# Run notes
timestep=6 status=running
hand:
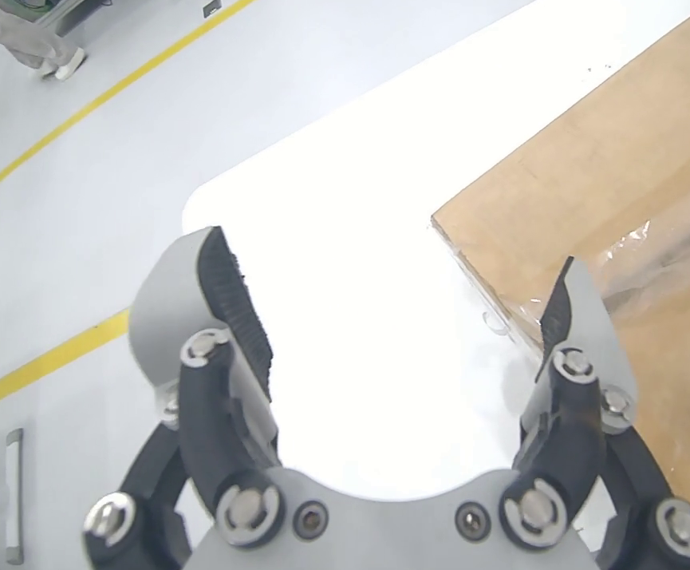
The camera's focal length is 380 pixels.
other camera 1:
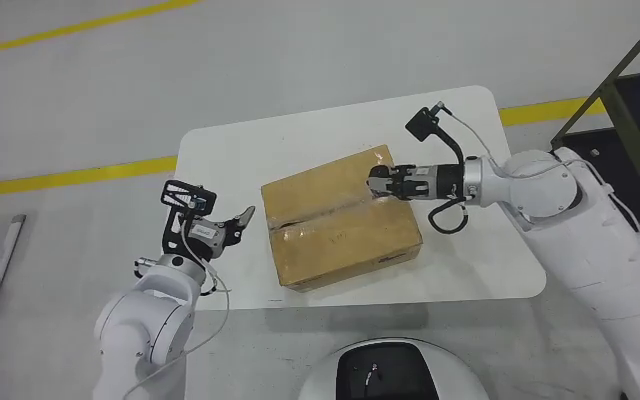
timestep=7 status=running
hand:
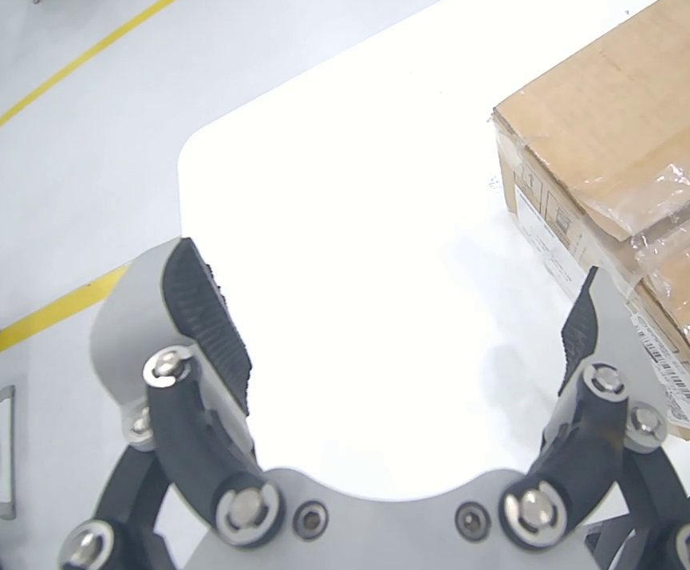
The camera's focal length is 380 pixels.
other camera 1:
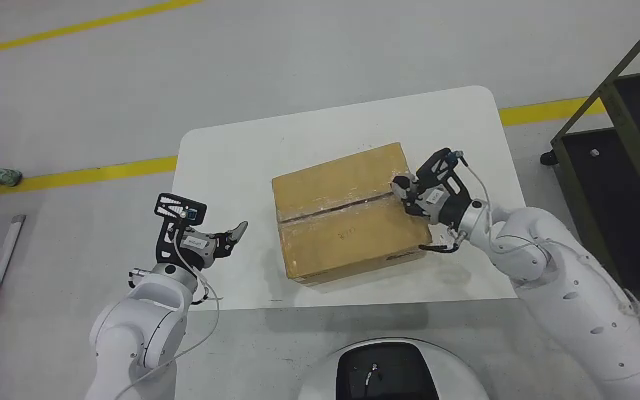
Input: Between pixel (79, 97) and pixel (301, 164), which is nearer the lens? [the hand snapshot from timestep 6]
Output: pixel (301, 164)
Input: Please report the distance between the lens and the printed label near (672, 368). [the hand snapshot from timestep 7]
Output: 19 centimeters
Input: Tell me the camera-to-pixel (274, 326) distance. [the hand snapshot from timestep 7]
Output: 45 centimeters
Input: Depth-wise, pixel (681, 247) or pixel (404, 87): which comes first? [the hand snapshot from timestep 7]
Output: pixel (681, 247)
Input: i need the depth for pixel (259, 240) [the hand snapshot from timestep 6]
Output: 55 centimeters
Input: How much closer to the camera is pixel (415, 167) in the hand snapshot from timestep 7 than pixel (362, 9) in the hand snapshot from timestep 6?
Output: 111 centimeters
